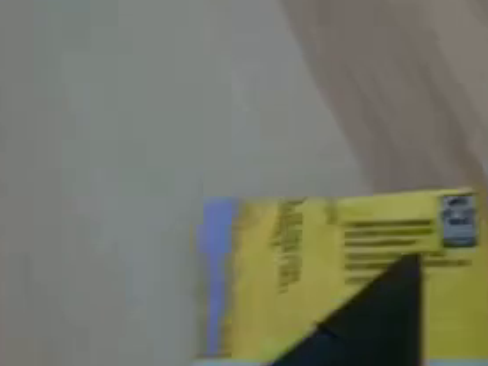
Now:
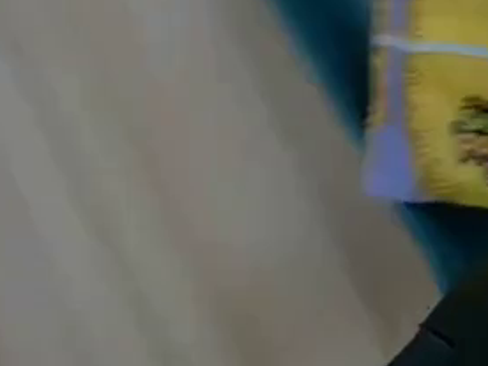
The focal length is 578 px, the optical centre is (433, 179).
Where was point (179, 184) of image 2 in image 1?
out of view
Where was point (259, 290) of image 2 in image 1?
out of view
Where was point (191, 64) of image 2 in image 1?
out of view
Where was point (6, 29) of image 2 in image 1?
out of view
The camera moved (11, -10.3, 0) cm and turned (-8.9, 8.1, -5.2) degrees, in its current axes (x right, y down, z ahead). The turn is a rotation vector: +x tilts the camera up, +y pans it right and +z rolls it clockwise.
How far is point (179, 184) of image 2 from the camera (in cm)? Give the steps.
Same point in image 1: out of view, so can't triangulate
Depth ≈ 15.4 cm
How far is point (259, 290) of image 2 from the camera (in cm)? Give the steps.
Same point in image 1: out of view, so can't triangulate
Depth ≈ 15.3 cm
